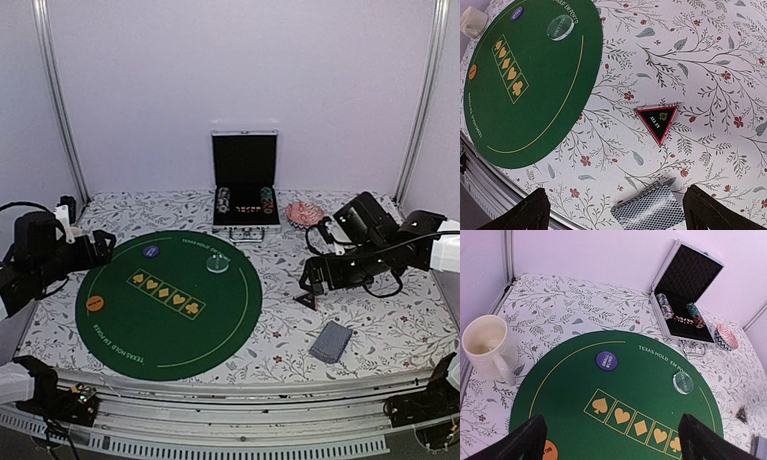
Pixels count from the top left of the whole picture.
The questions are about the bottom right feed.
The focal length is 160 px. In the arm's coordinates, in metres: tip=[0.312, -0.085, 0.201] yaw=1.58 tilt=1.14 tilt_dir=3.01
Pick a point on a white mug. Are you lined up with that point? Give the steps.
White mug: at (486, 348)
Going straight down, the gripper lands at: (579, 442)
Error right in the picture ≈ -0.215 m
Error up in the picture ≈ 0.139 m
Picture right, in the arm's axes = (cos(yaw), sin(yaw)) = (cos(1.58), sin(1.58)) = (-0.009, 1.000)
Picture up, in the arm's axes = (-sin(yaw), cos(yaw)) = (-1.000, -0.009)
Move = error right × picture right + error up × picture up = -0.215 × (-0.009, 1.000) + 0.139 × (-1.000, -0.009) = (-0.137, -0.216) m
Goal = tip + move = (0.312, -0.085) + (-0.137, -0.216) = (0.175, -0.301) m
Distance to move = √((-0.137)² + (-0.216)²) = 0.256 m
Lined up (within 0.02 m)? 0.256 ≥ 0.02, so no
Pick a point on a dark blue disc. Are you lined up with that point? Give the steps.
Dark blue disc: at (605, 361)
Going straight down, the gripper lands at: (579, 442)
Error right in the picture ≈ 0.042 m
Error up in the picture ≈ 0.172 m
Picture right, in the arm's axes = (cos(yaw), sin(yaw)) = (cos(1.58), sin(1.58)) = (-0.009, 1.000)
Picture up, in the arm's axes = (-sin(yaw), cos(yaw)) = (-1.000, -0.009)
Move = error right × picture right + error up × picture up = 0.042 × (-0.009, 1.000) + 0.172 × (-1.000, -0.009) = (-0.172, 0.040) m
Goal = tip + move = (0.312, -0.085) + (-0.172, 0.040) = (0.140, -0.045) m
Distance to move = √((-0.172)² + 0.040²) = 0.177 m
Lined up (within 0.02 m)? 0.177 ≥ 0.02, so no
